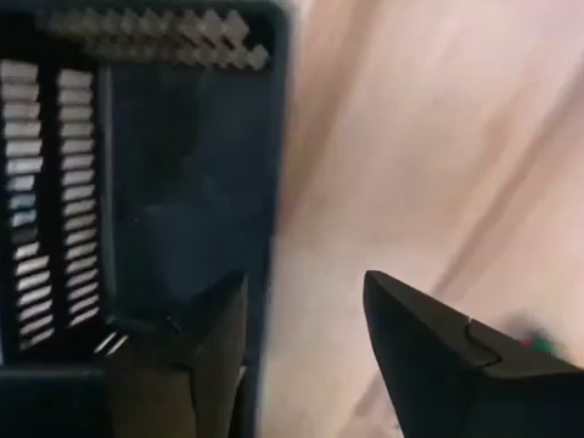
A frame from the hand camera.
Depth to the spot at pixel [79, 225], please. Roughly is fine.
Answer:
7 inches
Would you say the spot at pixel [359, 262] lies more than 4 inches from where the camera is?
Answer:
Yes
Can you tell me whether the spot at pixel [400, 52] or the spot at pixel [116, 293] is closer to the camera?
Answer:
The spot at pixel [400, 52]
What's the distance from my viewpoint to the spot at pixel [293, 170]? Roughly is fine.
Answer:
6 inches
Distance, the spot at pixel [400, 52] to the spot at pixel [79, 225]? Roughly is fine.
Answer:
6 inches
Kindly provide the distance between the spot at pixel [449, 99] and the spot at pixel [359, 262]. Roughly is fine.
Answer:
3 inches
How far does the camera sit from the spot at pixel [38, 32]? Roughly is fine.
Answer:
5 inches
